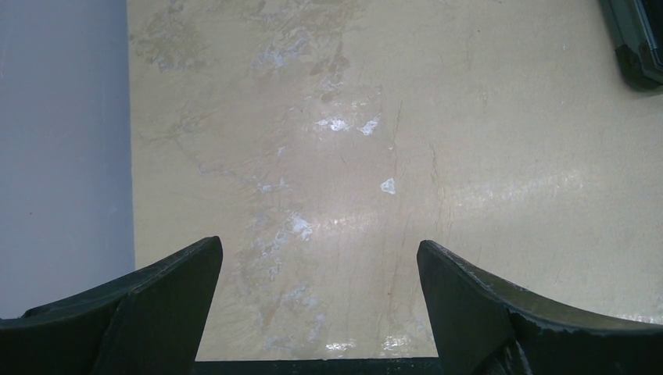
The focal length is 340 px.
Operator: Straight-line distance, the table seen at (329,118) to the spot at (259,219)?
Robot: 14.6cm.
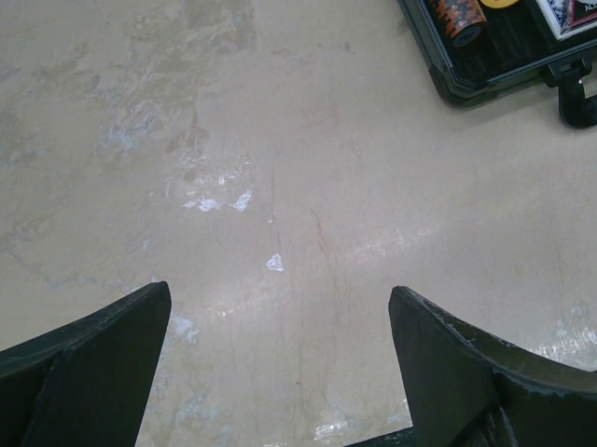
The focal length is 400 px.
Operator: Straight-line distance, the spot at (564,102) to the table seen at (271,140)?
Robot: 27.4cm.
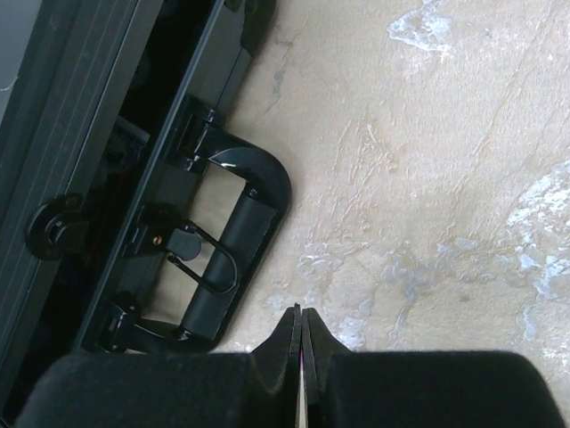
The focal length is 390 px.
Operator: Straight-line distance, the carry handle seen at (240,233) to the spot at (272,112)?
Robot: 7.3cm.
